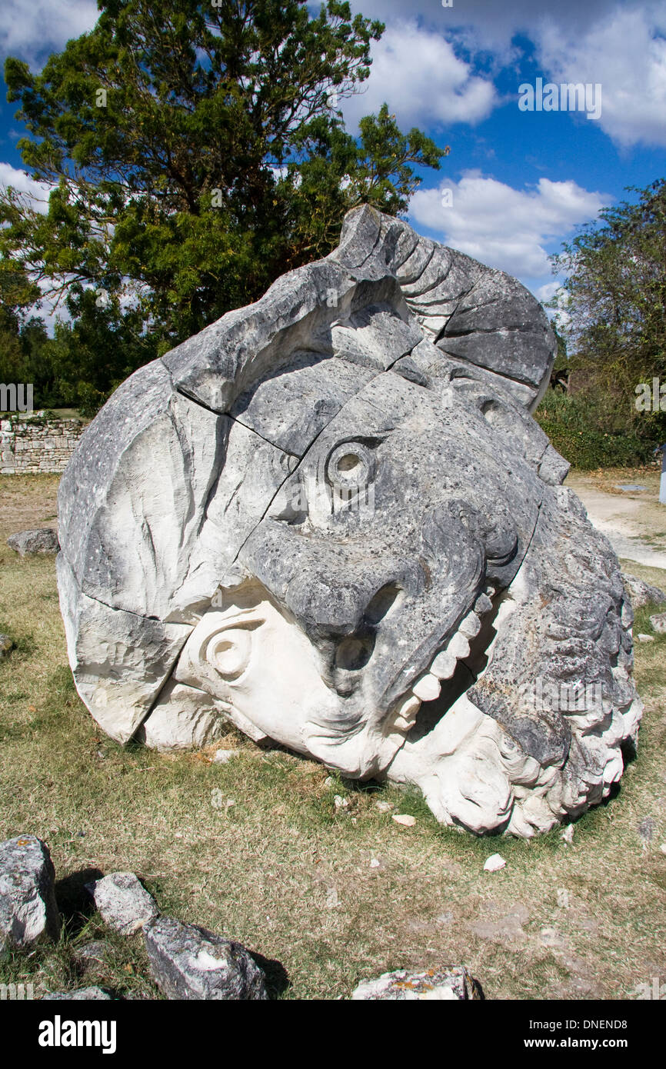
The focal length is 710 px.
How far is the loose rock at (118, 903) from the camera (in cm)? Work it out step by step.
Opposite edges: (105, 876), (141, 928)
Real size ≈ 25.1 cm
Size in pixels = √((141 - 105)² + (928 - 876)²) = 63 px
Distance from the camera = focal length · real size / size in pixels = 710 · 25.1 / 63 = 282.9 cm
